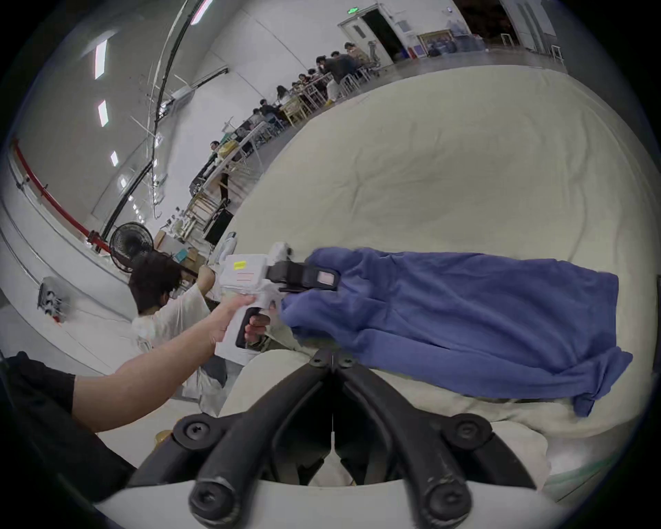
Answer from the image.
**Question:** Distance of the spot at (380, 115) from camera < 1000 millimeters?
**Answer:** yes

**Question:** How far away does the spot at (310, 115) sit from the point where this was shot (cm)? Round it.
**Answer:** Close to 420 centimeters.

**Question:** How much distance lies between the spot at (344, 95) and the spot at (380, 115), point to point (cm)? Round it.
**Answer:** roughly 450 centimeters

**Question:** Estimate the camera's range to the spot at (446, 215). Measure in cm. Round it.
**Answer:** The depth is 28 centimeters.

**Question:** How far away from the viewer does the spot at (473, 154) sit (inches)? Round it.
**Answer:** Its depth is about 12 inches.

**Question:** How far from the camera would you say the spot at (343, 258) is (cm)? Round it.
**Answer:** It's 31 centimeters away.

